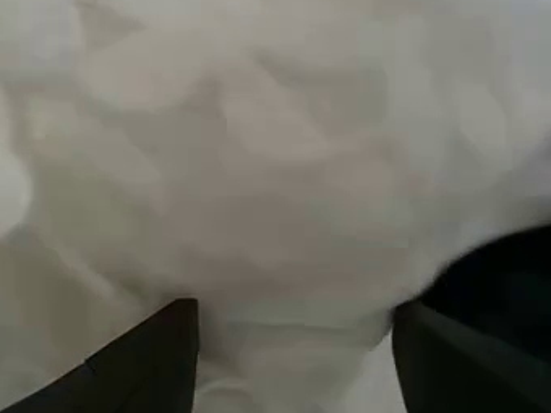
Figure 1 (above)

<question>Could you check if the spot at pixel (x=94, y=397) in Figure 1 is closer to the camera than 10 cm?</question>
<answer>yes</answer>
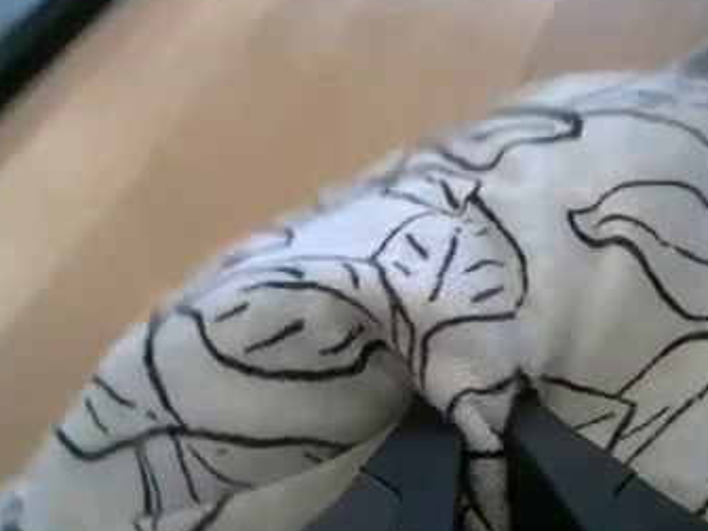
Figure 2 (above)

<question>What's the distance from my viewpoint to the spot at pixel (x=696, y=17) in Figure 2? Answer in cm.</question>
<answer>roughly 31.7 cm</answer>
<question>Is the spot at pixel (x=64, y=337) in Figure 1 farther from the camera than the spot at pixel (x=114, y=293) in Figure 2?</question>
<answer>no</answer>
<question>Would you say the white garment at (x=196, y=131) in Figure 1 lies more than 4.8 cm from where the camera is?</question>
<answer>yes</answer>
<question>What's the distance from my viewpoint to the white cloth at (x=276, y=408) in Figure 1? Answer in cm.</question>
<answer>roughly 11.8 cm</answer>
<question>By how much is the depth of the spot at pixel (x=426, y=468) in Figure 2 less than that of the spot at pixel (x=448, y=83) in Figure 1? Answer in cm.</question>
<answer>3.8 cm</answer>
